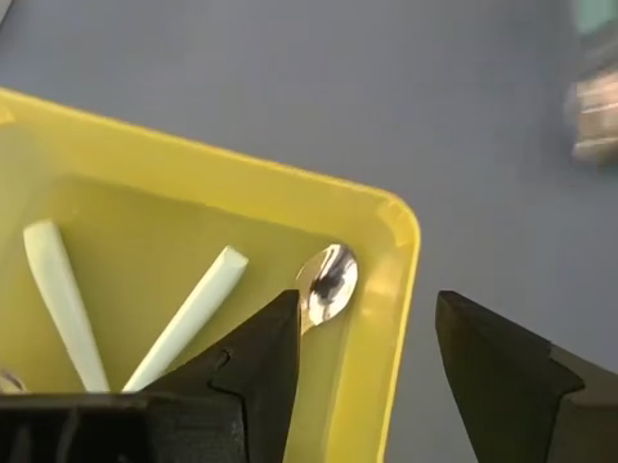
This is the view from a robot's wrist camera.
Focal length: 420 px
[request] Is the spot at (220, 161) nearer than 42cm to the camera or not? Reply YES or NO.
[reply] YES
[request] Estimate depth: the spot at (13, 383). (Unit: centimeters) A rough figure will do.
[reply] roughly 19cm
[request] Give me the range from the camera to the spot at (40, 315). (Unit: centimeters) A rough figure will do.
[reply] roughly 20cm
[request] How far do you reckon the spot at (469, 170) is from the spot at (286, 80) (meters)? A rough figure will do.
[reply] roughly 0.12m
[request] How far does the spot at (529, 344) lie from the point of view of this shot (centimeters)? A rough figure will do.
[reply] roughly 7cm
